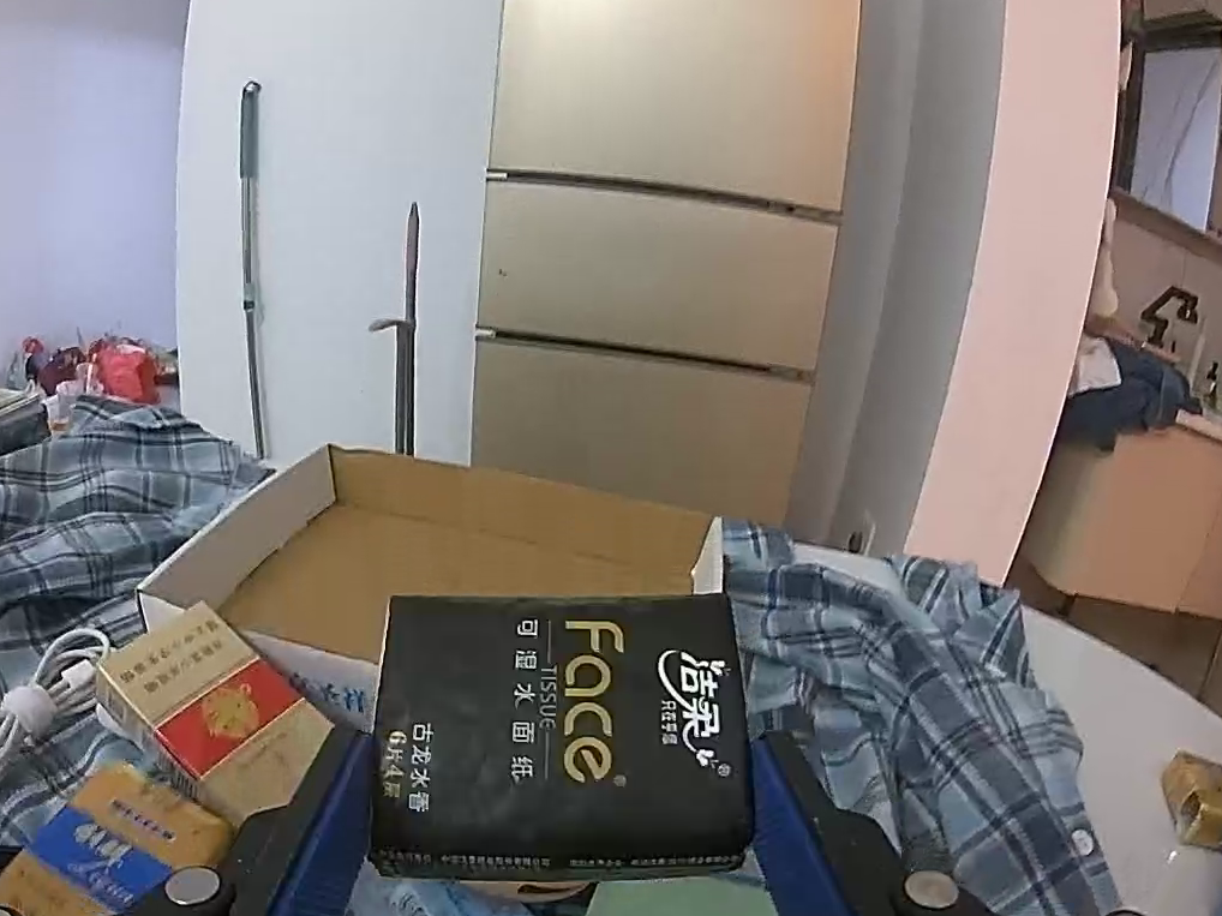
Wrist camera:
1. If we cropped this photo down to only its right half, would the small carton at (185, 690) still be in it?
no
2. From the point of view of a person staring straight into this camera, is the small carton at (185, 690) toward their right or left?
right
